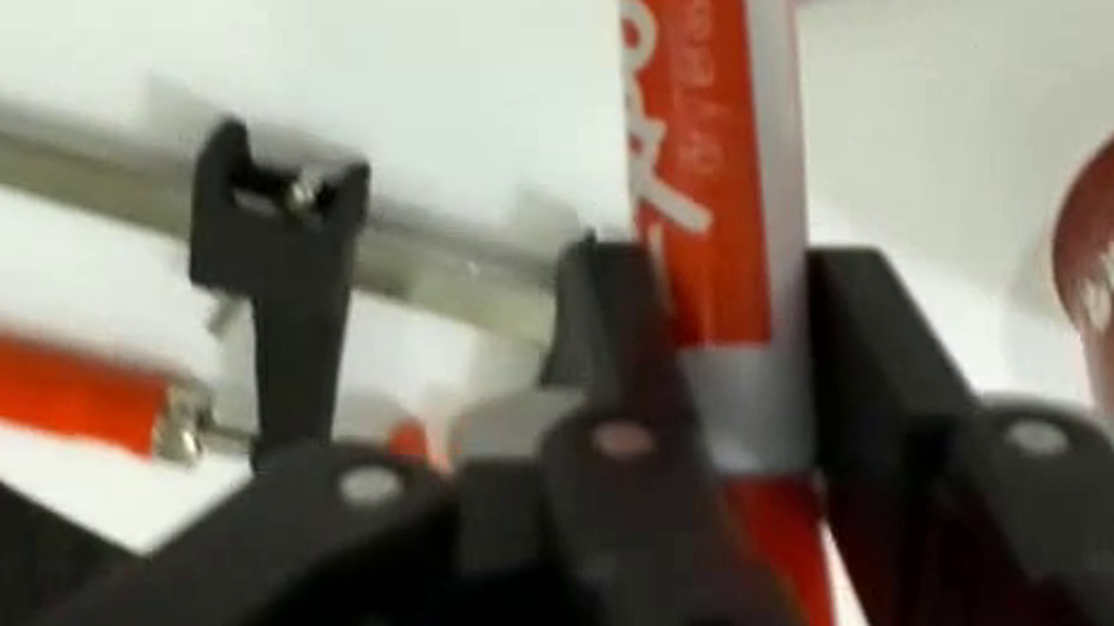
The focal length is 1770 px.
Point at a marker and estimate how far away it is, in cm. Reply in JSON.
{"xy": [699, 20], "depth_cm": 16.4}
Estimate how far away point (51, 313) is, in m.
0.506
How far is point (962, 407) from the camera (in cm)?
13.4
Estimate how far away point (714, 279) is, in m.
0.160
